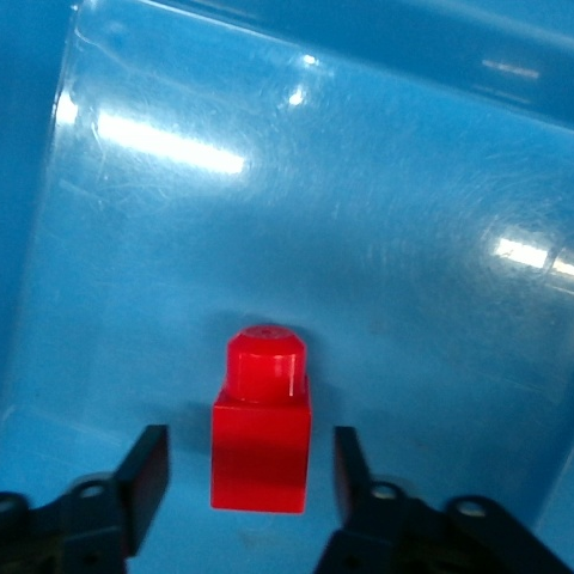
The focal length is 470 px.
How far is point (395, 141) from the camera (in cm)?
15.4
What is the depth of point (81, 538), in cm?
8.9
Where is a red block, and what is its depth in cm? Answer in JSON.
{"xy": [261, 426], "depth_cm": 14.2}
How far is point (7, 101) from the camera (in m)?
0.141
